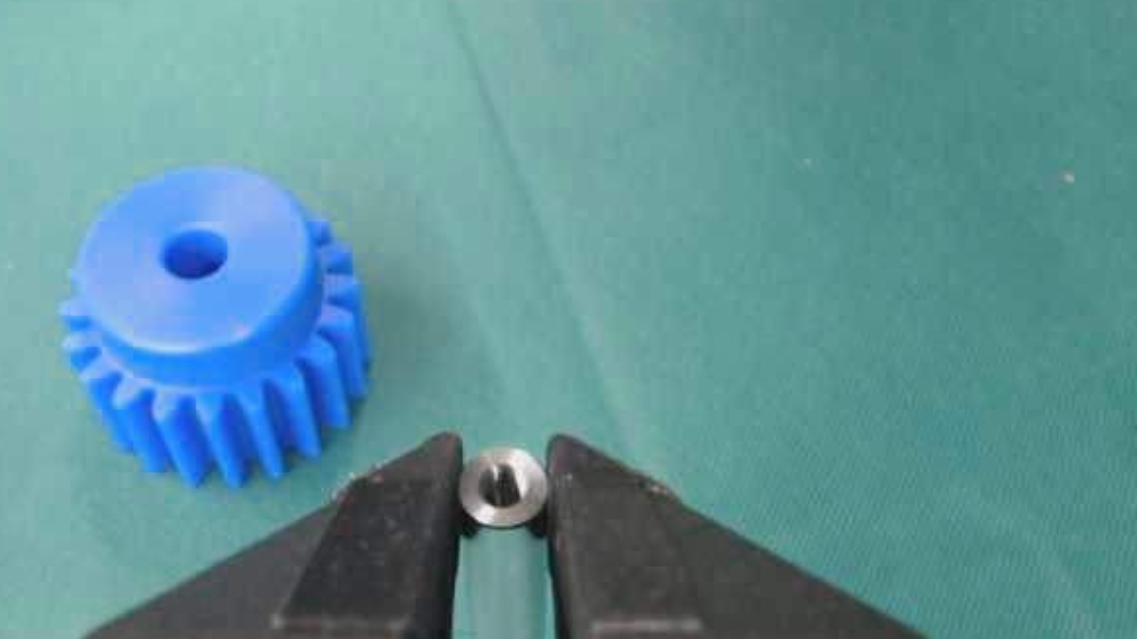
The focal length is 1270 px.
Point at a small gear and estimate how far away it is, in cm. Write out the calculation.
Position in the image: (220, 345)
Edges: (141, 185), (288, 449)
Span in the image = sqrt((288 - 141)**2 + (449 - 185)**2) = 302 px
True span ~ 6.5 cm
Distance = focal length * true span / span in the image = 1270 * 6.5 / 302 = 27.3 cm
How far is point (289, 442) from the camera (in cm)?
28.7
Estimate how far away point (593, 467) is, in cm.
13.6
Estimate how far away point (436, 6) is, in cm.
36.7
